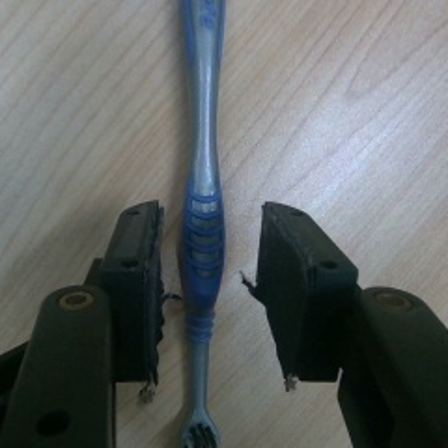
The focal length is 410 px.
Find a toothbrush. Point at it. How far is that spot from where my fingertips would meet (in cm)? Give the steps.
Where the fingertips would meet: pixel (209, 231), depth ≈ 11.2 cm
Toothbrush: pixel (202, 232), depth ≈ 11.0 cm
Ahead = object depth − fingertip depth = 11.0 − 11.2 = -0.2 cm
Right of the fingertips ≈ -0.2 cm
Down from the fingertips ≈ 0.0 cm
Straight-line distance = √(ahead² + right² + down²) = √((-0.2)² + (-0.2)² + 0.0²) = 0.3 cm
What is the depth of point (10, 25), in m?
0.119
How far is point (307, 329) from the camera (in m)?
0.076
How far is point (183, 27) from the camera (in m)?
0.119
